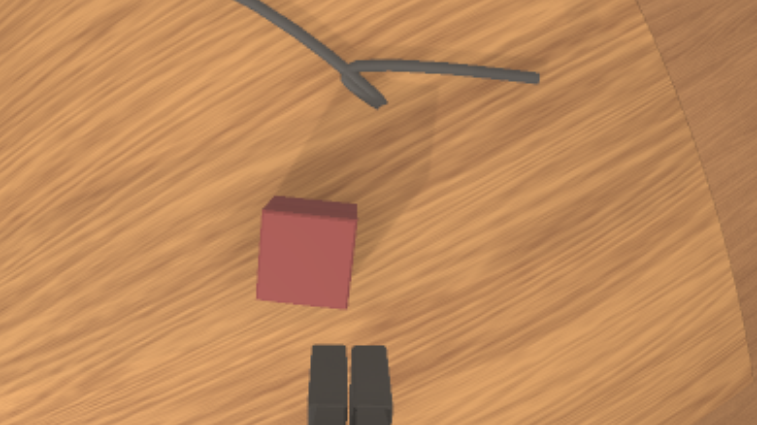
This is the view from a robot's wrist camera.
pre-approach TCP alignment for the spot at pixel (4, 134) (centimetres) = 20.1 left and 0.6 up
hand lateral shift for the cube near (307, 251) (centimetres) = 1.6 left
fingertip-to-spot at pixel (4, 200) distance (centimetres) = 26.9
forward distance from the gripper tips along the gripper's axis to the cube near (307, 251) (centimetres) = 12.3
